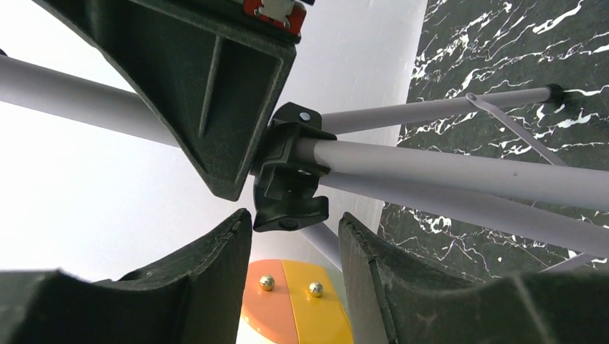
i need the depth for the spot at pixel <182, 213>
Use mm. Reply in plain English.
Answer:
The camera is 582mm from the spot at pixel <182, 213>.
Which of these is closer to the viewer: the spot at pixel <373, 89> or the spot at pixel <286, 64>? Reply in plain English.
Answer:
The closer one is the spot at pixel <286, 64>.
How far does the spot at pixel <62, 232> lie from the point of view of this shot (mm)? Reply in plain English.
Answer:
Maybe 545mm.
please estimate depth for the spot at pixel <269, 208>
Use mm. Reply in plain English.
Answer:
That's 141mm.
how far is it the spot at pixel <373, 89> to the spot at pixel <182, 213>
Use mm. Reply in plain English.
Answer:
Around 450mm.
what is distance of the spot at pixel <220, 44> to the camera
Use mm. Reply in plain English.
Answer:
Maybe 102mm.
Need depth of the spot at pixel <289, 287> from the camera. Use mm. Reply in plain English.
Answer:
466mm.
